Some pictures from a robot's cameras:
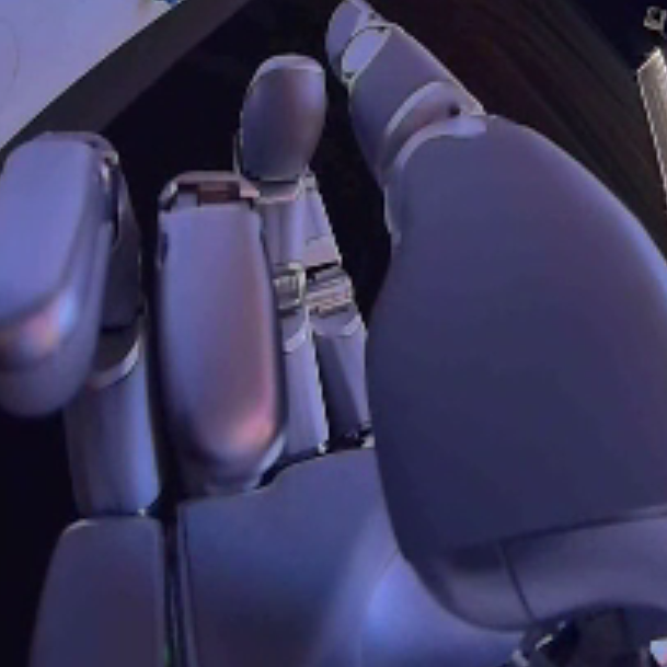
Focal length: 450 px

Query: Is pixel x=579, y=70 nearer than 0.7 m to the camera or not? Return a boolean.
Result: False
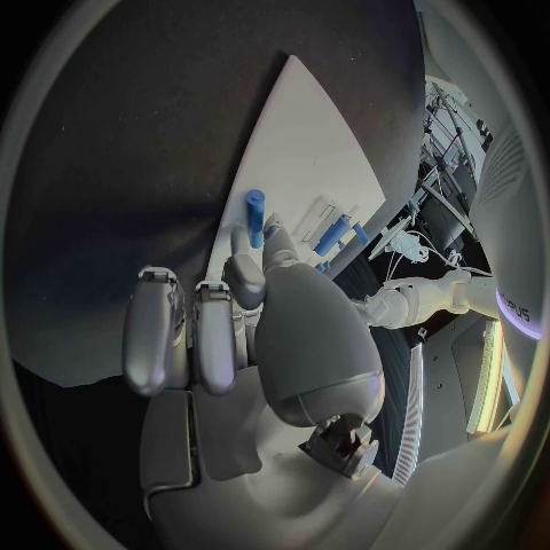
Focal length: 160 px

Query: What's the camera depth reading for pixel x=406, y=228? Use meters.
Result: 1.24 m.
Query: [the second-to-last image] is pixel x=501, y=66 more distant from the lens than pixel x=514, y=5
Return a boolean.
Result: False
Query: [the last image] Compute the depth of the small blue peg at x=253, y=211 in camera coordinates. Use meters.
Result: 0.11 m.
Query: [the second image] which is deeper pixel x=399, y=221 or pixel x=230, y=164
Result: Pixel x=399, y=221.
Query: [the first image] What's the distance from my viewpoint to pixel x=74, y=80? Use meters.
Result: 0.24 m.
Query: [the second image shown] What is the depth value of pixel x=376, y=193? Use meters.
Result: 0.24 m.
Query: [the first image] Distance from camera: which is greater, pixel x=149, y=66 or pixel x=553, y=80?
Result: Pixel x=553, y=80.
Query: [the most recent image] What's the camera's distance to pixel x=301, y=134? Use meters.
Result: 0.09 m.
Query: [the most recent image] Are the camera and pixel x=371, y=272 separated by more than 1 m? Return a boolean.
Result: True
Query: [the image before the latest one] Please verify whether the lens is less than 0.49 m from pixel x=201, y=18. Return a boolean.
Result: True
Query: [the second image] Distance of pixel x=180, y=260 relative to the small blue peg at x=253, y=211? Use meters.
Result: 0.08 m.
